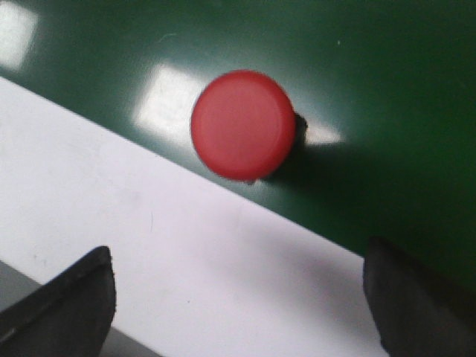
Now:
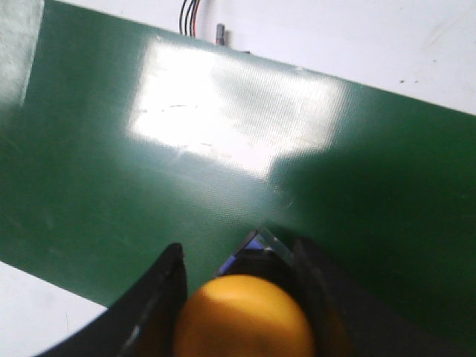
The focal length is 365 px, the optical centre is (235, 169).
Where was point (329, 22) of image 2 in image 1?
out of view
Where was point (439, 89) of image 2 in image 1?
out of view
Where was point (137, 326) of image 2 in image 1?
on the gripper
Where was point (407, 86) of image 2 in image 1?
out of view
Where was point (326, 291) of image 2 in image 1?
on the gripper
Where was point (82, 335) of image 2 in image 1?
on the gripper
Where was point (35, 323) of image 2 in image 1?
[121, 220]
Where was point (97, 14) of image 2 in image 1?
out of view
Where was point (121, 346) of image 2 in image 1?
on the gripper
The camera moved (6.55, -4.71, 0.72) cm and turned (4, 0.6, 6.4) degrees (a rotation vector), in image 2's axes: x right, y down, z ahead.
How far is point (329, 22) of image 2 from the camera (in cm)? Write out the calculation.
In image 1: out of view, so can't triangulate
Estimated depth ~ 24.1 cm
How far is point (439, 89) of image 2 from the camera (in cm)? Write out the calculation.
In image 1: out of view, so can't triangulate
Estimated depth ~ 22.9 cm
